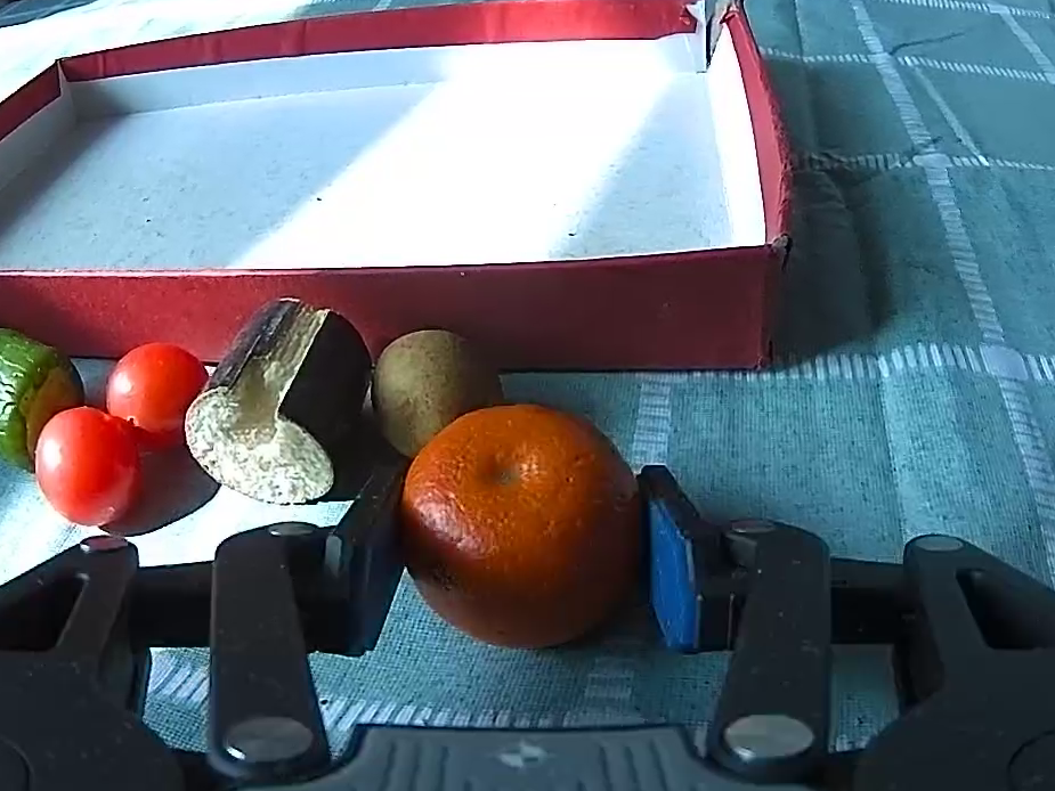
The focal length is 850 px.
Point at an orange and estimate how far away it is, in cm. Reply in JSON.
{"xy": [519, 523], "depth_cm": 11.8}
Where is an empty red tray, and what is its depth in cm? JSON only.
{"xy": [302, 286], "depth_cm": 19.5}
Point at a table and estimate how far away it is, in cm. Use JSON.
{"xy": [1044, 324], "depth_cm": 19.8}
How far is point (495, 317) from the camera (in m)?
0.195
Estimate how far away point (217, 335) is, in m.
0.211
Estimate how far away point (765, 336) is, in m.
0.192
